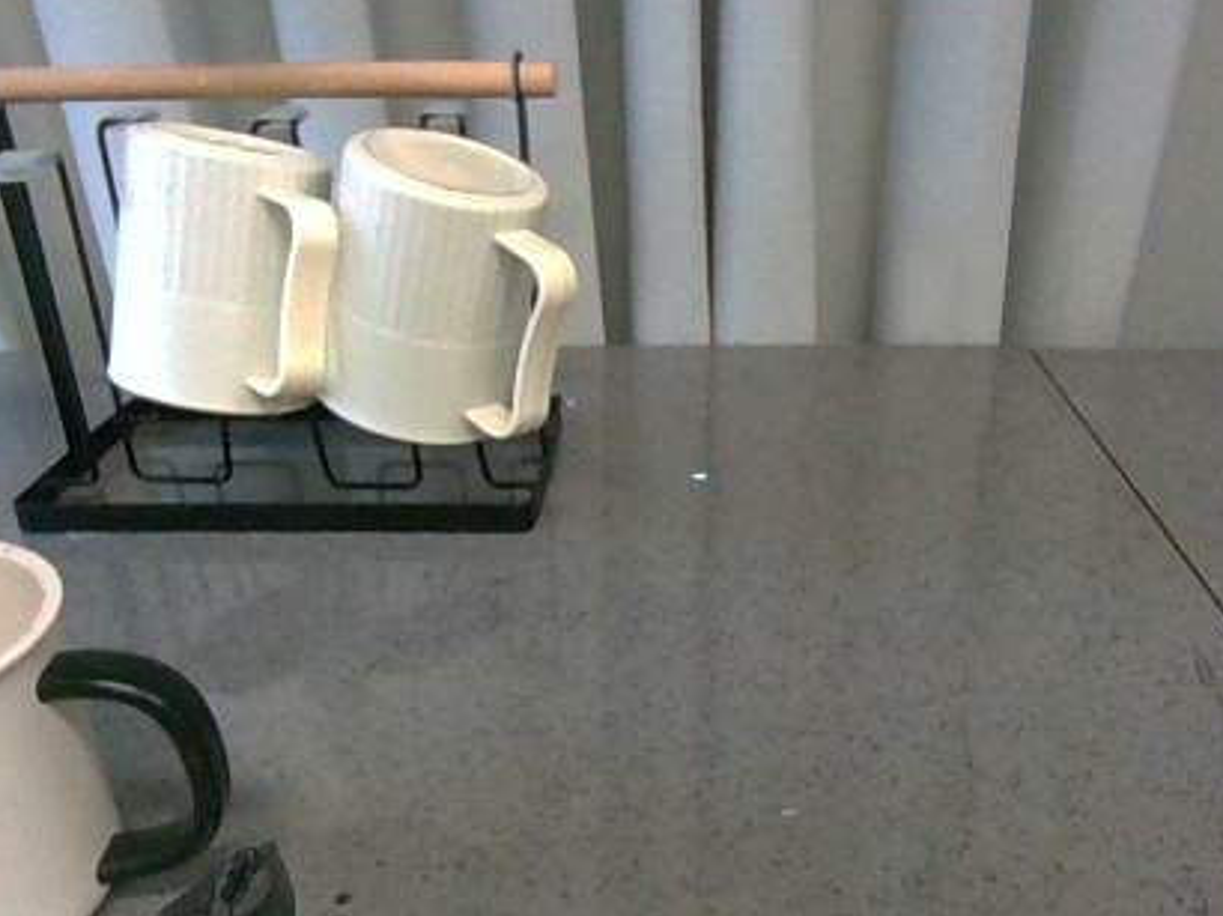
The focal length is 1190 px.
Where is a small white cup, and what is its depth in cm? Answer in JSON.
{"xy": [225, 243], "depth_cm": 43.3}
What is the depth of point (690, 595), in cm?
45.4
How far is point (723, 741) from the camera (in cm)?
37.4
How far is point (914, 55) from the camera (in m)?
0.64
